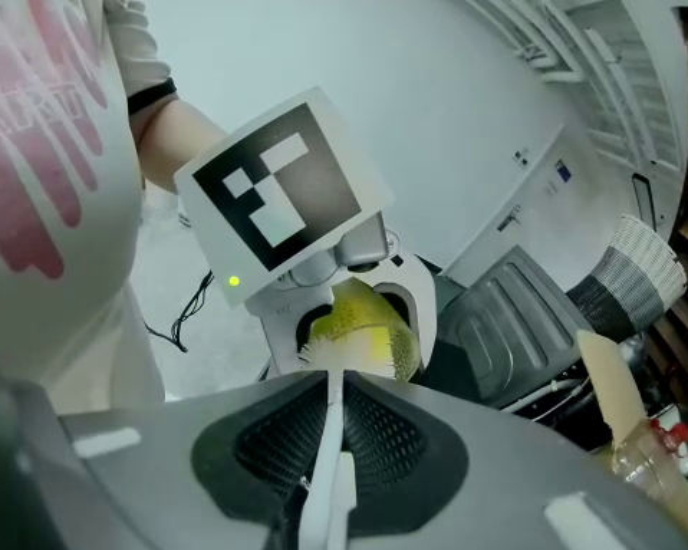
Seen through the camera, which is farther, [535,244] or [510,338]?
[535,244]

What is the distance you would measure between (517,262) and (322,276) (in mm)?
908

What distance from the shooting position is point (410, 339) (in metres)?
0.137

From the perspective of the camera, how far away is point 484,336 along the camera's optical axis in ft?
2.382

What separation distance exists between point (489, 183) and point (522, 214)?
1.960 feet

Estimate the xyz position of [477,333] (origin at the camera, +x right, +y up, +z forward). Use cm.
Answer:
(52.2, -23.3, 76.1)

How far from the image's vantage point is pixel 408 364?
14.2 cm

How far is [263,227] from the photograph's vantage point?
0.083 metres

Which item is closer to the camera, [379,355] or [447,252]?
[379,355]

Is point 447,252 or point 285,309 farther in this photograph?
point 447,252

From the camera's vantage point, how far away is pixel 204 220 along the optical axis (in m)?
0.075

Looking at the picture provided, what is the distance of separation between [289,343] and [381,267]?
79mm

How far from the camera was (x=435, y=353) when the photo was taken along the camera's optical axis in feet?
1.638

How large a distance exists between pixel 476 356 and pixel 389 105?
176.8 centimetres

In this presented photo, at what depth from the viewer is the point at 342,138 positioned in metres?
0.079

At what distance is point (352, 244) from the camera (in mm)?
102

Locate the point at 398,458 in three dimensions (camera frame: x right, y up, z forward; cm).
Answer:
(2.0, -6.9, 6.6)
